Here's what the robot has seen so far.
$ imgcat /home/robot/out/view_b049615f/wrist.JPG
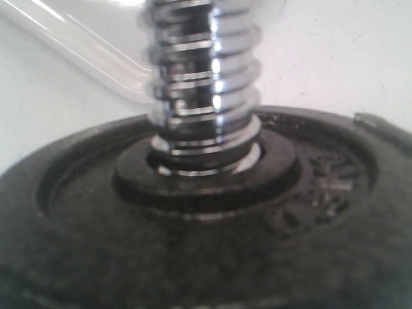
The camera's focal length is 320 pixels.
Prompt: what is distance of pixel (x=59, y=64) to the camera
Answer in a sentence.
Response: In this image, the depth of pixel (x=59, y=64) is roughly 18.3 centimetres.

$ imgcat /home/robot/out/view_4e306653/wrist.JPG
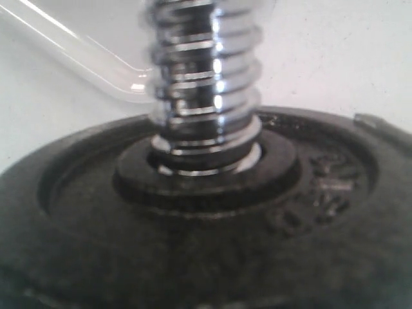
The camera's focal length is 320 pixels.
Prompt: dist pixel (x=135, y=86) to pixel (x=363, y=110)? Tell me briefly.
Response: Straight-line distance, pixel (x=135, y=86) to pixel (x=363, y=110): 13.4 centimetres.

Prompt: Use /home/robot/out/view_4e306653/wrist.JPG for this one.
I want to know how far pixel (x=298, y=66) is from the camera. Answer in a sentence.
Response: The distance from the camera to pixel (x=298, y=66) is 19.0 centimetres.

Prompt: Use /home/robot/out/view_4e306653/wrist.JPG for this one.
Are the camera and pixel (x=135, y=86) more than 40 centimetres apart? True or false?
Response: False

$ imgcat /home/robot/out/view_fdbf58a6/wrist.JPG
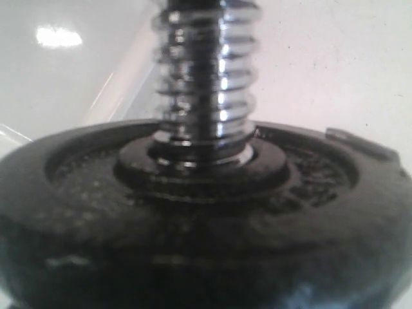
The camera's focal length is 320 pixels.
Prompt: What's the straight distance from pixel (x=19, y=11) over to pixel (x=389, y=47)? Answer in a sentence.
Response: Taking depth into account, pixel (x=19, y=11) and pixel (x=389, y=47) are 25.3 centimetres apart.

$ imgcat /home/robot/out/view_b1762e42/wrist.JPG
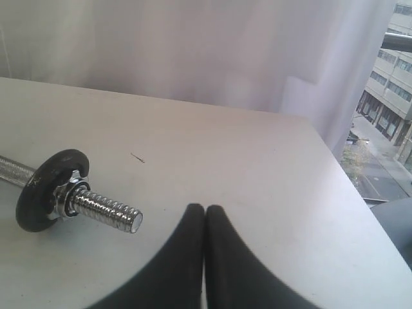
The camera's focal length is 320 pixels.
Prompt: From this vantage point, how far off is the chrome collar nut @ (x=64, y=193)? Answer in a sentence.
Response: The depth at the chrome collar nut @ (x=64, y=193) is 32.1 centimetres.

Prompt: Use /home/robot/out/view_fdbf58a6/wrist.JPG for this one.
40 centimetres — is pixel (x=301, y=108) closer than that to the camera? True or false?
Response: True

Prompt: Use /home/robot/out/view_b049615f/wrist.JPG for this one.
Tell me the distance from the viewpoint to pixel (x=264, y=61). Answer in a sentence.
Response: The distance from the camera to pixel (x=264, y=61) is 18.9 centimetres.

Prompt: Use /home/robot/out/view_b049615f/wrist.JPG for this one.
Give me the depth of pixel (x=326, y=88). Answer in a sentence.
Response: In camera coordinates, pixel (x=326, y=88) has a depth of 18.7 centimetres.

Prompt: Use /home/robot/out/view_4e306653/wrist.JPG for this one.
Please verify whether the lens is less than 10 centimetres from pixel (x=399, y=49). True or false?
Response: False

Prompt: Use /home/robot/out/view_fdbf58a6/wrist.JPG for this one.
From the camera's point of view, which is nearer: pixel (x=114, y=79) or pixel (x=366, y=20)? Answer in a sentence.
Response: Measured from the camera, the closer of pixel (x=114, y=79) and pixel (x=366, y=20) is pixel (x=114, y=79).

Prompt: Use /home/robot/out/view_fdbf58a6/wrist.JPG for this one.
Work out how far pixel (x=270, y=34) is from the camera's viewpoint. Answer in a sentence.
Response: The distance from the camera to pixel (x=270, y=34) is 22.2 centimetres.

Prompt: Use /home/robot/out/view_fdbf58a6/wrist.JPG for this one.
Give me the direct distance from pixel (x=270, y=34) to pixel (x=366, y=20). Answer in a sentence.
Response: A string stretched from pixel (x=270, y=34) to pixel (x=366, y=20) would measure 7.4 centimetres.

